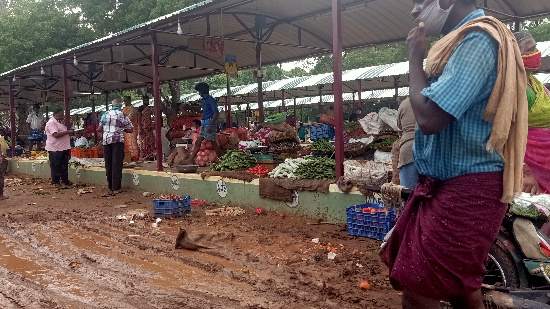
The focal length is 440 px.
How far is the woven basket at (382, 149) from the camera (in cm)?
705.9
